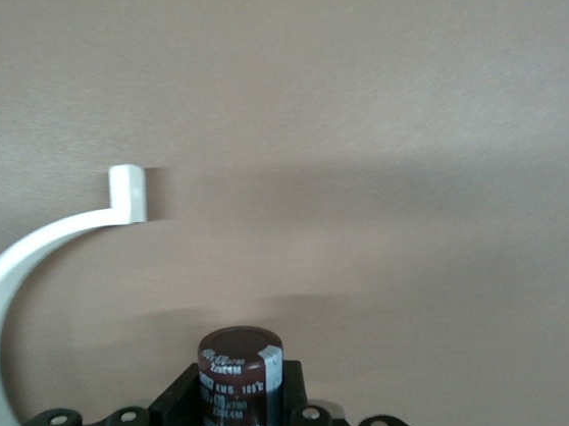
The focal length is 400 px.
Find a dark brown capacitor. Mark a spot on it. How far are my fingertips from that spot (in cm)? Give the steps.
Where the fingertips would meet: at (241, 396), depth ≈ 16.4 cm
Dark brown capacitor: at (240, 396), depth ≈ 12.4 cm
Ahead = object depth - fingertip depth = 12.4 - 16.4 = -4.0 cm
Right of the fingertips ≈ 0.2 cm
Down from the fingertips ≈ -1.5 cm
Total distance = sqrt(ahead^2 + right^2 + down^2) = sqrt((-4.0)^2 + 0.2^2 + (-1.5)^2) = 4.3 cm
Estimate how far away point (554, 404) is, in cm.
22.4
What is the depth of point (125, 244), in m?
0.192
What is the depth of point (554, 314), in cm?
21.5
